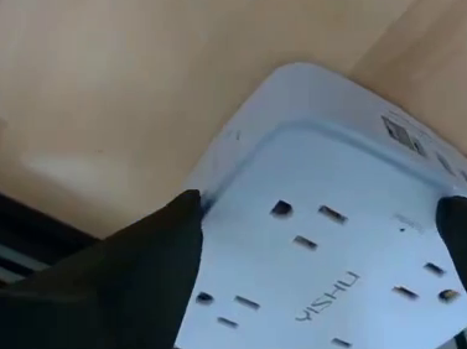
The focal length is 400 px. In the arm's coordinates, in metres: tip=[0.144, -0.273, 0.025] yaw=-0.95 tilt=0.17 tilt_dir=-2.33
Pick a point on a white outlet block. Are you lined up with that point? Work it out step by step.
White outlet block: pixel (337, 246)
Spot straight below the gripper: (315, 208)
Offset right in the image ≈ 0.005 m
Offset up in the image ≈ -0.002 m
Image right, in the arm's axes = (cos(yaw), sin(yaw)) = (cos(-0.95), sin(-0.95)) = (0.582, -0.813)
Image up, in the arm's axes = (-sin(yaw), cos(yaw)) = (0.813, 0.582)
Move = offset right × image right + offset up × image up = 0.005 × (0.582, -0.813) + (-0.002) × (0.813, 0.582) = (0.001, -0.005) m
New position = tip + move = (0.144, -0.273) + (0.001, -0.005) = (0.145, -0.278) m
Distance to move = √(0.001² + (-0.005)²) = 0.005 m
Lined up (within 0.02 m)? 0.005 < 0.02, so yes
